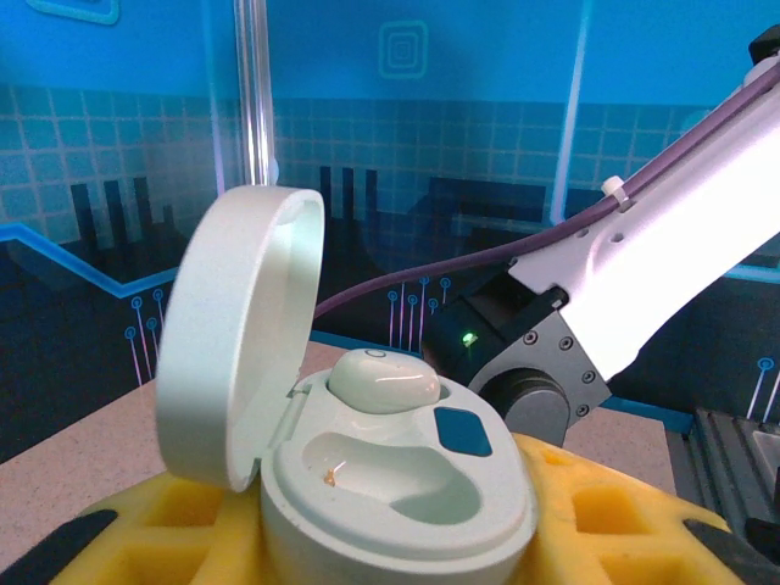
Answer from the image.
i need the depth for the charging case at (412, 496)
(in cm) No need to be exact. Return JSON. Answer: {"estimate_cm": 7}
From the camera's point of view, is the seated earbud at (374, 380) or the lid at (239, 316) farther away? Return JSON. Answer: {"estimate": "seated earbud"}
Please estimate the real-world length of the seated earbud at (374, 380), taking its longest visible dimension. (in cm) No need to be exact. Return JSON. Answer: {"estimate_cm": 2}
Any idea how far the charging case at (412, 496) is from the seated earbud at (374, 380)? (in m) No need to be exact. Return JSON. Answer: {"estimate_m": 0.02}
